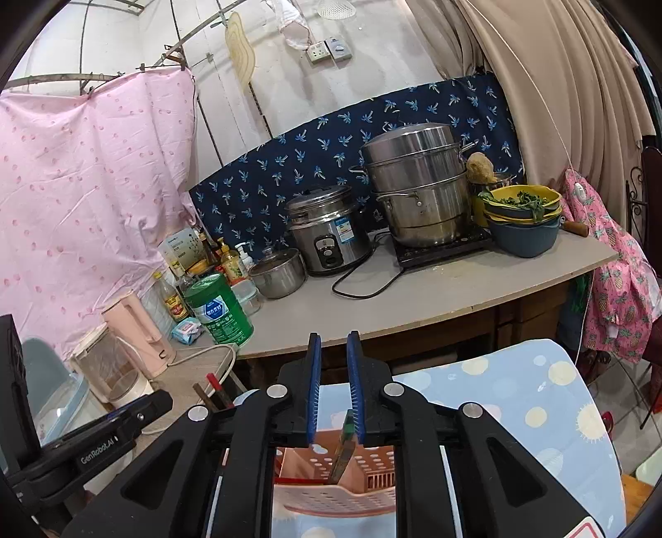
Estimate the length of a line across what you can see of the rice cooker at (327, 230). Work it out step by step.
True size ≈ 22.5 cm
Edges: (295, 242), (361, 219)
Apparent size = sqrt((361 - 295)^2 + (242 - 219)^2) = 70 px
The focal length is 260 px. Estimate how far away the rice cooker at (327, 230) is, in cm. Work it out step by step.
Distance = focal length * true size / apparent size = 260 * 22.5 / 70 = 83.6 cm
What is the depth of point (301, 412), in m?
0.072
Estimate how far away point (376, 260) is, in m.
0.834
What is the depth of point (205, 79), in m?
0.868
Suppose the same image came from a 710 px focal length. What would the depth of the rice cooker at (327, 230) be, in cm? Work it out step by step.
Distance = focal length * true size / apparent size = 710 * 22.5 / 70 = 228.2 cm
